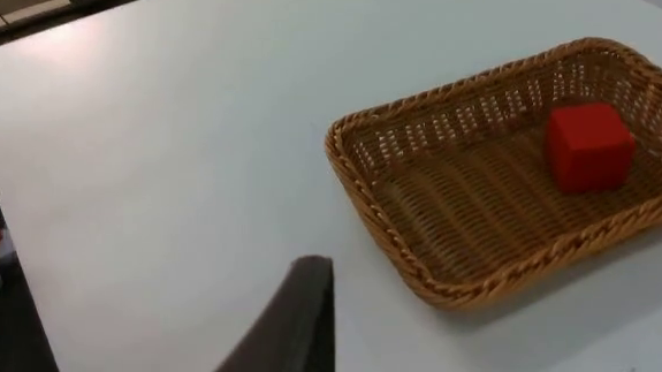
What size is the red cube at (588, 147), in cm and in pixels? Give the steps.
Real span ≈ 6.8 cm
Edges: (546, 151), (634, 143)
Span in the image = √((634 - 546)² + (151 - 143)²) = 88 px
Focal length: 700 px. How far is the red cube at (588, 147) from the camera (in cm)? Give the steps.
Distance from the camera = focal length · real span / span in the image = 700 · 6.8 / 88 = 54.1 cm
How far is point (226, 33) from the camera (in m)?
0.773
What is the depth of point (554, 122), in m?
0.550
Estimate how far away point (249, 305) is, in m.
0.505
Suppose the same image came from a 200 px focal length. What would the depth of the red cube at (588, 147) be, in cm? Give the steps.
Distance from the camera = focal length · real span / span in the image = 200 · 6.8 / 88 = 15.5 cm
